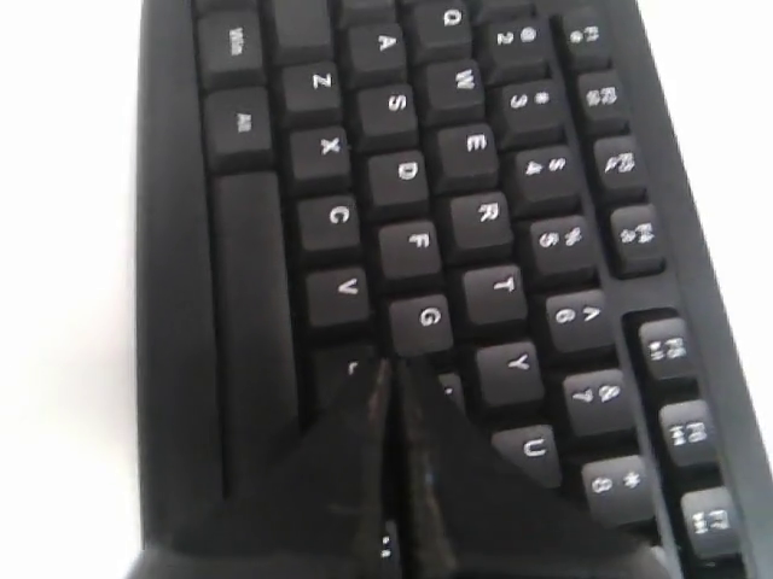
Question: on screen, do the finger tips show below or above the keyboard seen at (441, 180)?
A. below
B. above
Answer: A

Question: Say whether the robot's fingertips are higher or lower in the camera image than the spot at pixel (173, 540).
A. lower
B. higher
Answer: B

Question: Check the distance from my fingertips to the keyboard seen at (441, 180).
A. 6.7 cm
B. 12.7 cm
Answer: A

